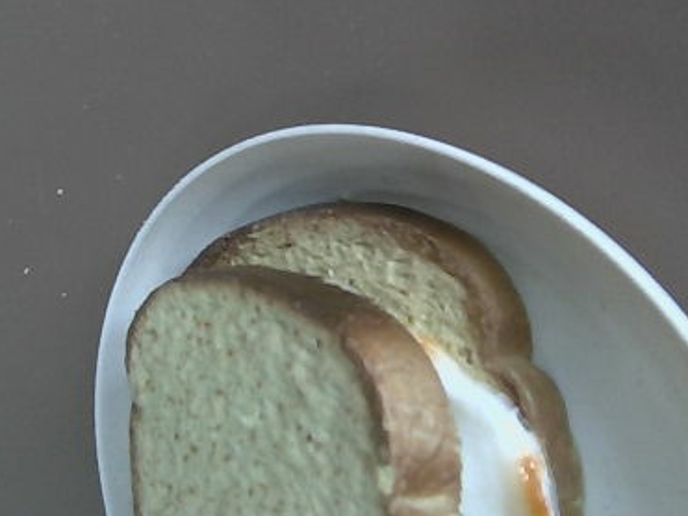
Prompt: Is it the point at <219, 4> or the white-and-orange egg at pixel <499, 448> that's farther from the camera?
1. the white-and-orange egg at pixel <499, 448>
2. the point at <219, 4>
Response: 2

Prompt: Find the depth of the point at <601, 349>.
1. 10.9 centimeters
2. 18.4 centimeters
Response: 2

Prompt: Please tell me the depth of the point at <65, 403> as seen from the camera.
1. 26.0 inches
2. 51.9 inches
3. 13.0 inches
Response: 3

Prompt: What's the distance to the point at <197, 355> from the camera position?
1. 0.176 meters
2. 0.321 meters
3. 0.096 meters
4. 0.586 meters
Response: 1

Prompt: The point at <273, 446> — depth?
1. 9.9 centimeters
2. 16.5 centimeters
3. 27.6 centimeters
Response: 2

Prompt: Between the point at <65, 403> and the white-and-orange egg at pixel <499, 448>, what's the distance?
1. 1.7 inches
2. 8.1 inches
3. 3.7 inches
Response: 2

